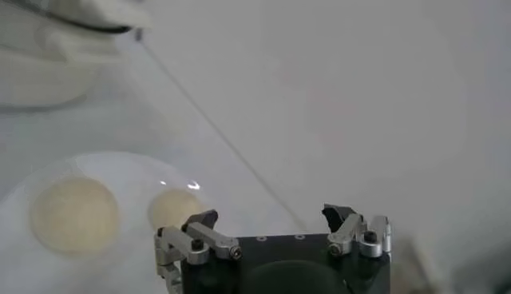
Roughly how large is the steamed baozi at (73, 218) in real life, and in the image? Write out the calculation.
True size: about 9.0 cm
Edge pixels: (73, 176), (73, 255)
Apparent size = 255 - 176 = 79 px
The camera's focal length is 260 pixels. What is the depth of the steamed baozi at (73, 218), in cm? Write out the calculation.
Depth = focal length * true size / apparent size = 260 * 9.0 / 79 = 29.6 cm
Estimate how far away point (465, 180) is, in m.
0.545
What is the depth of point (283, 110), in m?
0.625
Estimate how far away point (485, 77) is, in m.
0.484
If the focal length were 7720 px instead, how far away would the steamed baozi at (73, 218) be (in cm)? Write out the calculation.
Depth = focal length * true size / apparent size = 7720 * 9.0 / 79 = 879.5 cm
